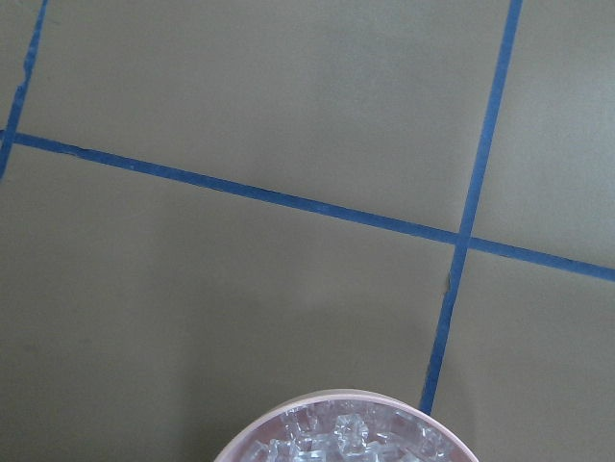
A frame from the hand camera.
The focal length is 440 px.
**I want to know how far the spot at pixel [405, 235] is from the camera. Measure in inches. Answer in a sentence.**
From the viewpoint of this photo, the spot at pixel [405, 235] is 14.9 inches away.

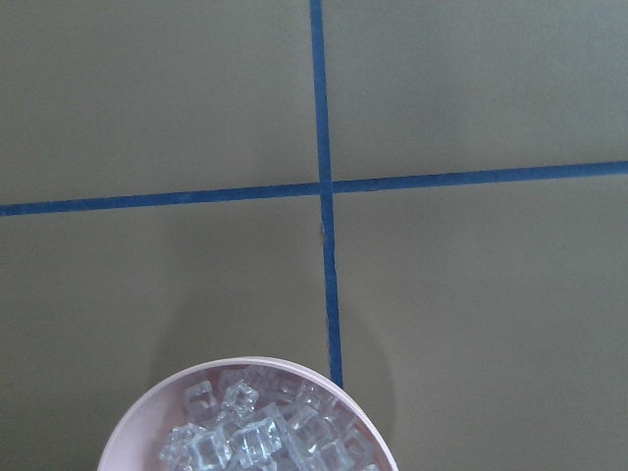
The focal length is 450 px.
**I want to know how far the spot at pixel [32, 204] is from the camera. Measure in inches. Answer in a sentence.**
From the viewpoint of this photo, the spot at pixel [32, 204] is 16.0 inches away.

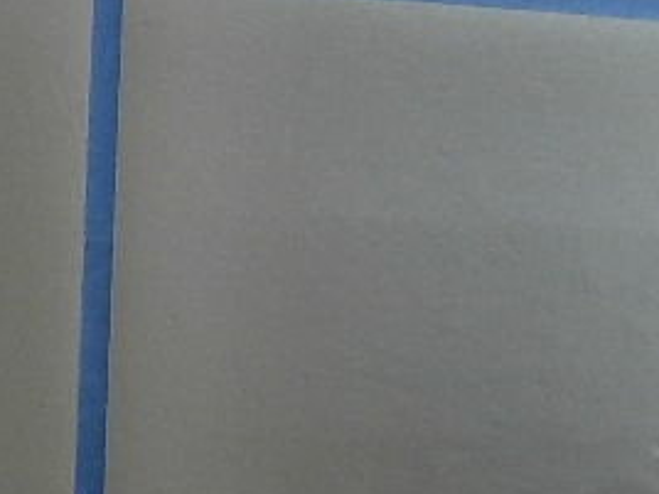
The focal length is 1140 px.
**I want to know how far the spot at pixel [38, 104] is from the camera. Measure in inches. Answer in a sentence.**
From the viewpoint of this photo, the spot at pixel [38, 104] is 14.7 inches away.

